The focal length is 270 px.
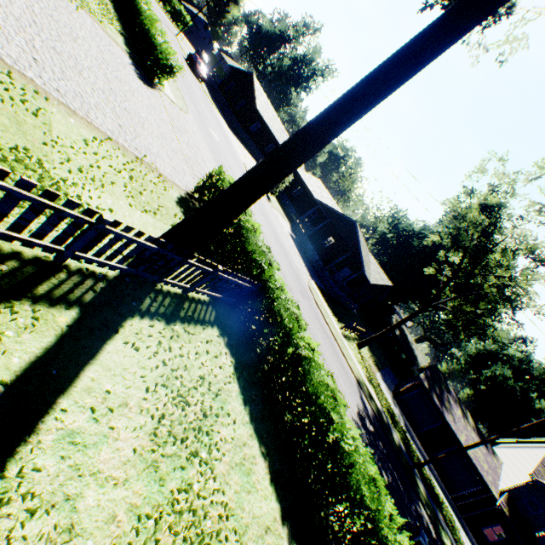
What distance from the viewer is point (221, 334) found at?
7785mm

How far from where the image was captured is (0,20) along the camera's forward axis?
23.1 ft

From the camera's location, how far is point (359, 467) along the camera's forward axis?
21.5 feet

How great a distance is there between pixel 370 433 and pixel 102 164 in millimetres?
17129

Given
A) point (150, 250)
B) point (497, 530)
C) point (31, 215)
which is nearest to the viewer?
point (31, 215)

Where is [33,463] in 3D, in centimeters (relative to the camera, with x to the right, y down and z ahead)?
(-270, 216, 308)

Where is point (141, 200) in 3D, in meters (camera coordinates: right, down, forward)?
(-3.87, -2.13, 8.06)

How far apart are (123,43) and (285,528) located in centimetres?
2278

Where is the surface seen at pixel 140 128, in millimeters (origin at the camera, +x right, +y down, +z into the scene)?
(-5307, -5785, 10922)

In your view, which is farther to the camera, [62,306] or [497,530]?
[497,530]

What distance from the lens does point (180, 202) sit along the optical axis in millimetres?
10359

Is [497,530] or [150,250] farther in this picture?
[497,530]

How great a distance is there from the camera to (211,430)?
18.1 ft

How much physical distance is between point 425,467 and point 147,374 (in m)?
27.6

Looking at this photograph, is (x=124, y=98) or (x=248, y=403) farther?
(x=124, y=98)

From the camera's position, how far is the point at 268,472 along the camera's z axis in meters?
6.29

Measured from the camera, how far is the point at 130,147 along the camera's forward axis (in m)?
9.31

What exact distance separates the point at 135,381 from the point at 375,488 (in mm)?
6478

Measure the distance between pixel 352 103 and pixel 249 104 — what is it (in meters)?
41.7

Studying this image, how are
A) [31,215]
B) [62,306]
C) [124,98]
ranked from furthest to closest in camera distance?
1. [124,98]
2. [62,306]
3. [31,215]

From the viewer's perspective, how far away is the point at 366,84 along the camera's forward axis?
15.7 ft

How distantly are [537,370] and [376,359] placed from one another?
4320 centimetres

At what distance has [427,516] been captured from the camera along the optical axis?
15367 mm
